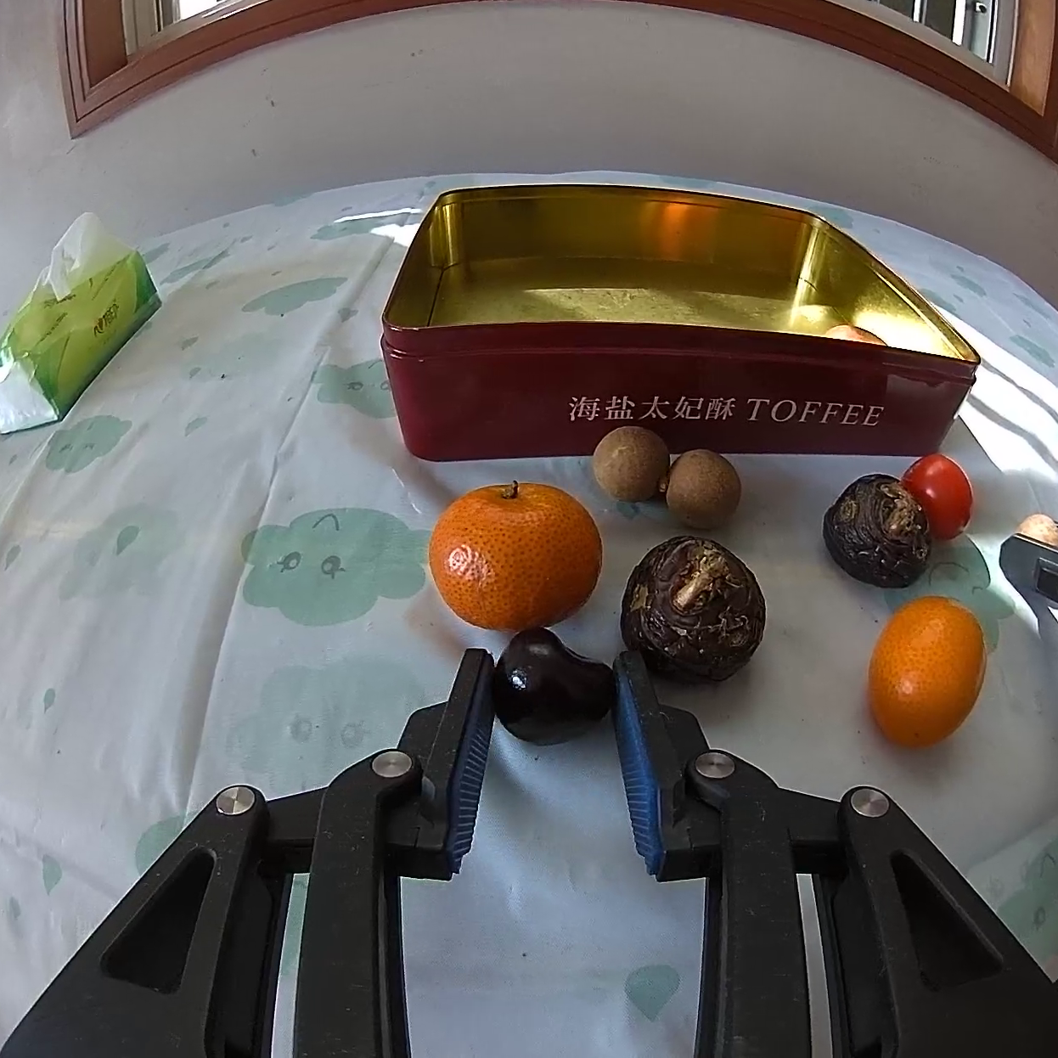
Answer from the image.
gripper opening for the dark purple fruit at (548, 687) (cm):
3
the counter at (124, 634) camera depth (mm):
129
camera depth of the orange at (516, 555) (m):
0.12
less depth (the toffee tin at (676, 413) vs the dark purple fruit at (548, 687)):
dark purple fruit
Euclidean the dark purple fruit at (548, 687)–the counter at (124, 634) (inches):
6
